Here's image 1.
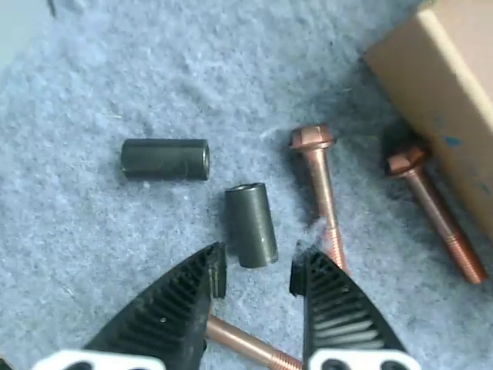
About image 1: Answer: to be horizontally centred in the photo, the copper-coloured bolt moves left.
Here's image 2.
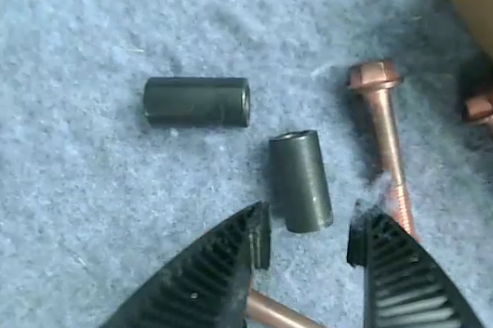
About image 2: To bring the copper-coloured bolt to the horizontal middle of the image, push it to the left.
